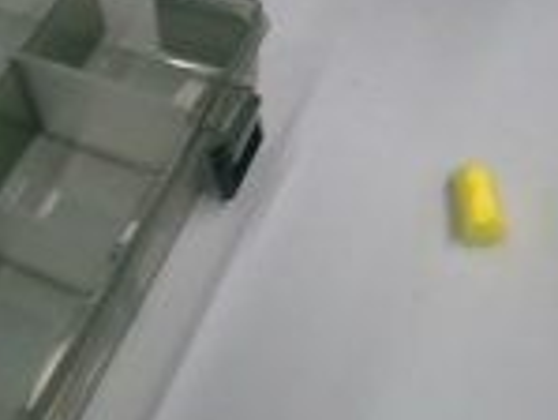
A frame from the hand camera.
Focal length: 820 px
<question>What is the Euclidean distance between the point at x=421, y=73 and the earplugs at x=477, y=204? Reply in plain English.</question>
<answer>It comes to 61 mm.</answer>
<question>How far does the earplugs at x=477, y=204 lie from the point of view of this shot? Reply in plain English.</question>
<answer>About 262 mm.</answer>
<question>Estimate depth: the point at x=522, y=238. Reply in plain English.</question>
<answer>I'd say 269 mm.</answer>
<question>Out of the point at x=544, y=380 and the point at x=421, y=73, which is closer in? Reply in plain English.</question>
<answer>The nearer one is the point at x=544, y=380.</answer>
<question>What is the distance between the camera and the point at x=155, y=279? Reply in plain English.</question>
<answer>The point at x=155, y=279 sits about 248 mm away.</answer>
